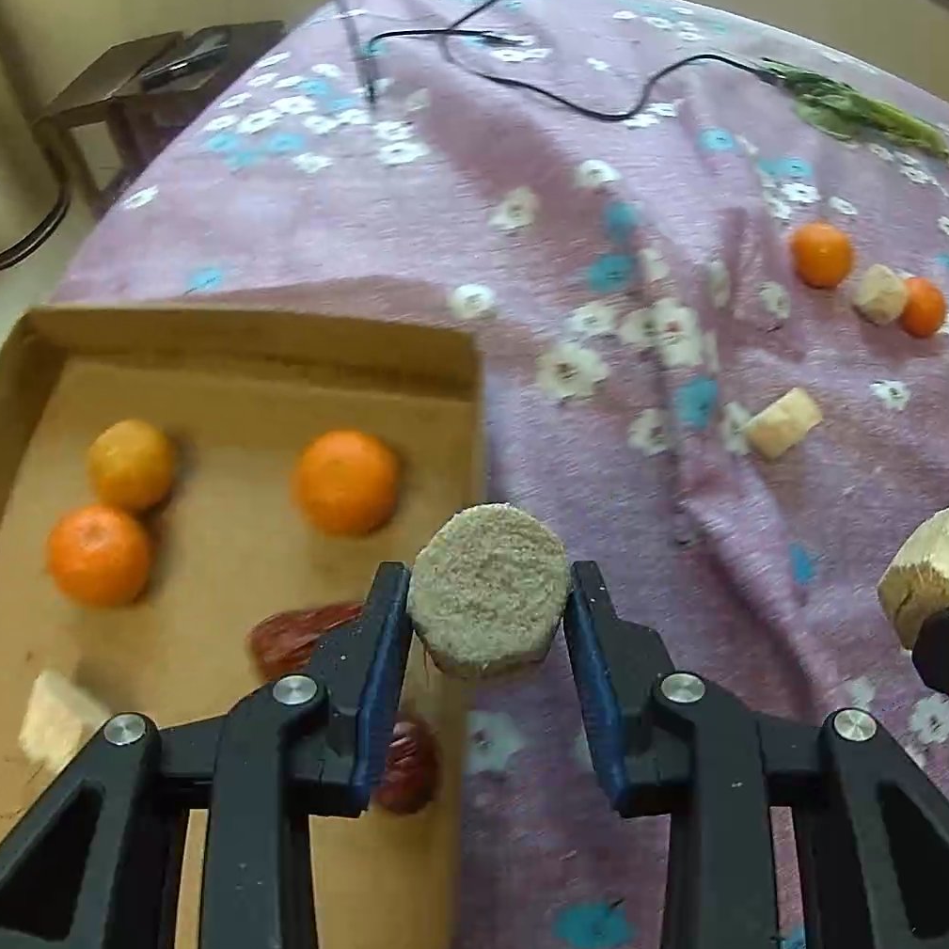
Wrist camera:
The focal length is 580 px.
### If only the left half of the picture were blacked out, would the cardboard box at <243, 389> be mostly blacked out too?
Yes.

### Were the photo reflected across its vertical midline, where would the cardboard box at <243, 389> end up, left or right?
Right.

